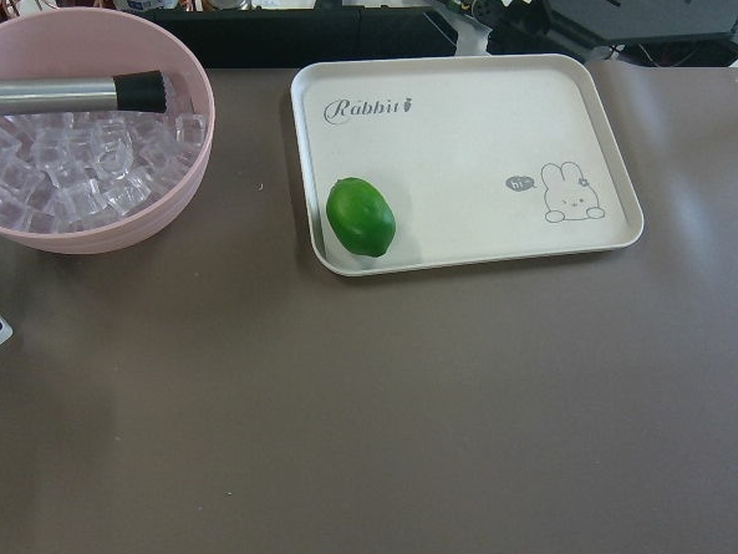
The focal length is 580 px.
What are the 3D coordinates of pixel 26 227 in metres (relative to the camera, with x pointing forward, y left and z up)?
(0.394, 0.235, 0.034)

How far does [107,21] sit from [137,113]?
7.3 centimetres

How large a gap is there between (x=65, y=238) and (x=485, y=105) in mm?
398

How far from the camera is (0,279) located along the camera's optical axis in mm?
446

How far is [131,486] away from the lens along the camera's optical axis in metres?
0.40

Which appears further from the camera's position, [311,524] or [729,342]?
[729,342]

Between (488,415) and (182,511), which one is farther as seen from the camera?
(488,415)

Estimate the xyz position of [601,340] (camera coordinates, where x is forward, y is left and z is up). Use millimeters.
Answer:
(494, -198, -54)

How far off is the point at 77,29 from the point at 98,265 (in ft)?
0.60

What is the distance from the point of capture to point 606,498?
1.454ft

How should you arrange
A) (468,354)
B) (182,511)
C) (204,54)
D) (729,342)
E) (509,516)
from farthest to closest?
(204,54) → (729,342) → (468,354) → (509,516) → (182,511)

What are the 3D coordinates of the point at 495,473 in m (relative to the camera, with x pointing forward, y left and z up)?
(0.439, -0.096, -0.149)

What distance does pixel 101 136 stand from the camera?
43.3 cm

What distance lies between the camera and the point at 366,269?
48.7 centimetres

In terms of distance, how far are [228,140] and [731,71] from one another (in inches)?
21.53

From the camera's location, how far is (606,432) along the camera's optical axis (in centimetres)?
46.3

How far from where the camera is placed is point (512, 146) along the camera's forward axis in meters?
0.56

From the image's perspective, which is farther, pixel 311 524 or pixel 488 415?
pixel 488 415

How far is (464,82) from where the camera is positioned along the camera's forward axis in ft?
1.90

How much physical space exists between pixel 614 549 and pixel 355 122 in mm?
415

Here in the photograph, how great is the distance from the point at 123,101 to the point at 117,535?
0.31 metres

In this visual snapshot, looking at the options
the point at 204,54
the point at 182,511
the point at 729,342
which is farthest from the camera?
the point at 204,54

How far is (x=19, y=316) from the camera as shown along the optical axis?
0.44 meters
